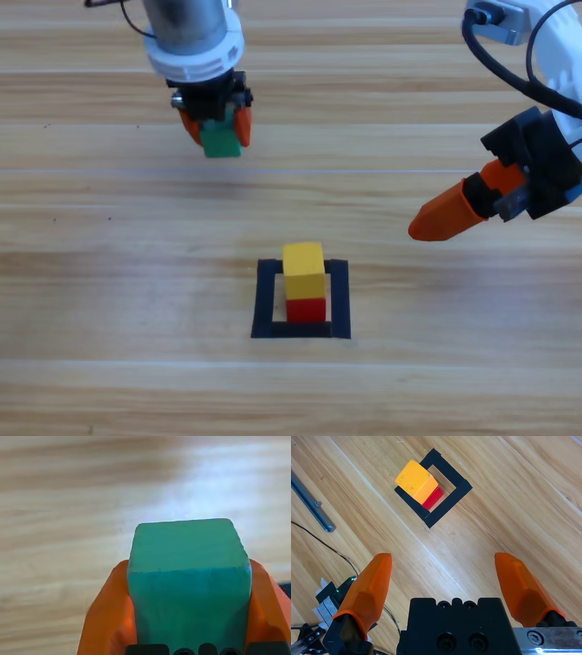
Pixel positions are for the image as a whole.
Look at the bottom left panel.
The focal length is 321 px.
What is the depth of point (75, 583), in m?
0.261
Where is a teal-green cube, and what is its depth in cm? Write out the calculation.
Position in the image: (188, 586)
Opposite edges: (128, 589), (251, 585)
Size in pixels = √((251 - 128)² + (589 - 585)²) = 123 px
Actual size ≈ 4.2 cm
Distance = focal length × actual size / size in pixels = 321 × 4.2 / 123 = 11.0 cm
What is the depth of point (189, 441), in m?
0.219
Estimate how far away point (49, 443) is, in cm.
21.4
